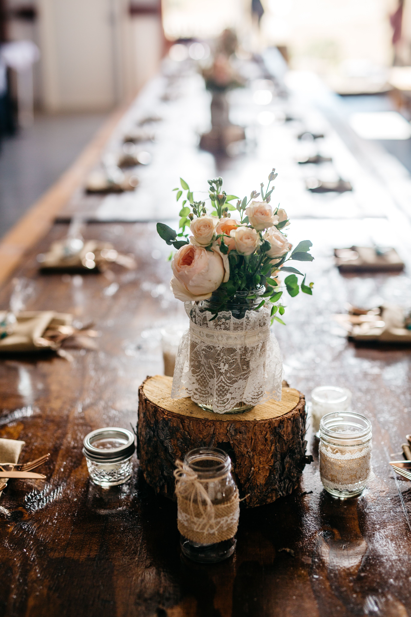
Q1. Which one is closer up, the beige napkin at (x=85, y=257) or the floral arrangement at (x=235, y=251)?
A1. floral arrangement

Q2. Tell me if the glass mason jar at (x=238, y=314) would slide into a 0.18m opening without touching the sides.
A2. yep

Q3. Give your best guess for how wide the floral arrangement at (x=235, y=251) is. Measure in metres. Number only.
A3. 0.22

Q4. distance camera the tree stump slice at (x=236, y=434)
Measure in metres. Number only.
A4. 1.38

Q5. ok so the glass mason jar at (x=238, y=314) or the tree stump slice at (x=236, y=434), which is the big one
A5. tree stump slice

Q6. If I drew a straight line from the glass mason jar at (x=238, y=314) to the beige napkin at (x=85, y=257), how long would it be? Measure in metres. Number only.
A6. 1.12

